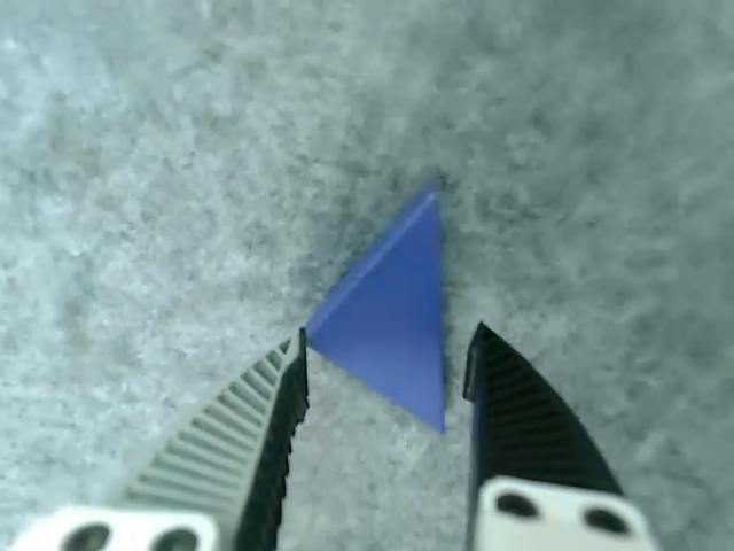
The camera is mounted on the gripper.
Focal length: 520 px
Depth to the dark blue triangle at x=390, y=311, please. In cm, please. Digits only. 12.0
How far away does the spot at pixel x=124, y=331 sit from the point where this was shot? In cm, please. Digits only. 13.1
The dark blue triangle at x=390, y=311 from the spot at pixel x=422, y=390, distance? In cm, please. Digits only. 2.5
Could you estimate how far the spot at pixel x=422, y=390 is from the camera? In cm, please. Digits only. 13.0
